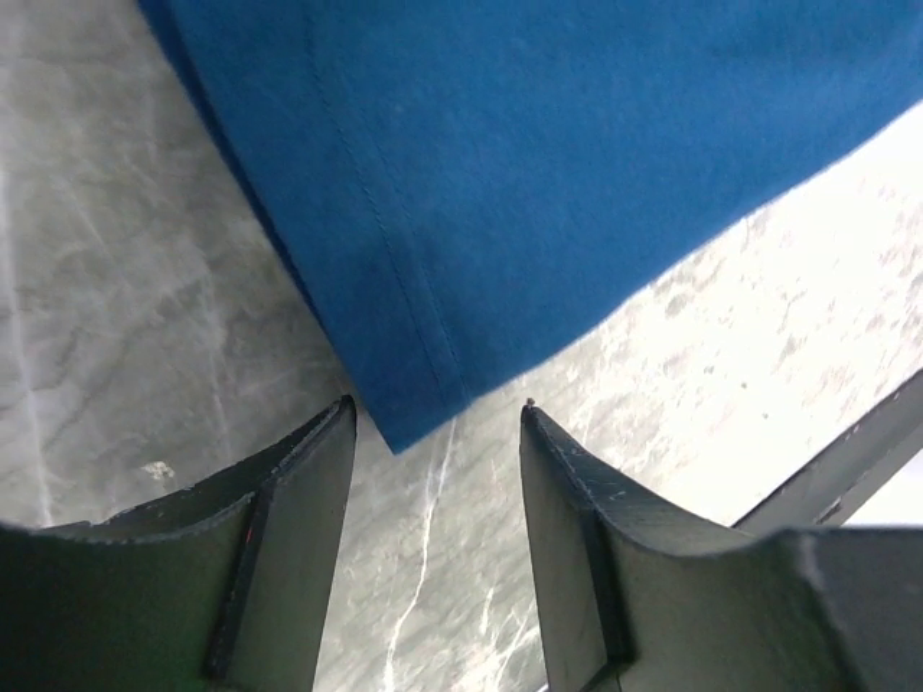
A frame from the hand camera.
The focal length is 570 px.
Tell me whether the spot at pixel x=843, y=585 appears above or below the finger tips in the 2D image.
below

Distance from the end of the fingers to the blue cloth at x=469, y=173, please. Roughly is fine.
6 cm

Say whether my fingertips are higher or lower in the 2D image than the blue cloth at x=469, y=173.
lower

